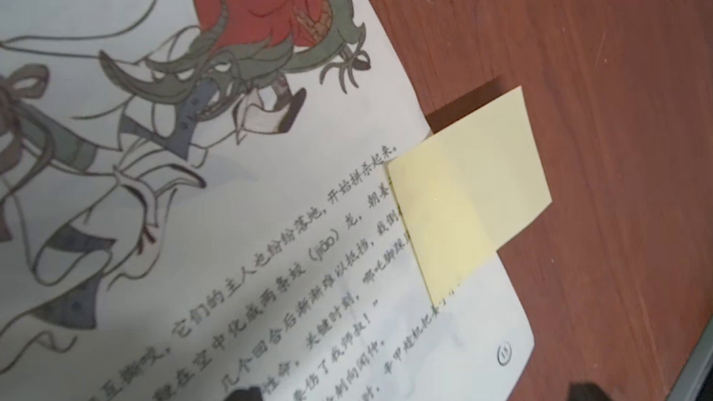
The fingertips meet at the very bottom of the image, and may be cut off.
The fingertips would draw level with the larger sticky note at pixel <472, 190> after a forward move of 8.9 centimeters.
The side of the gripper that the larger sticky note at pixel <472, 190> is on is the right.
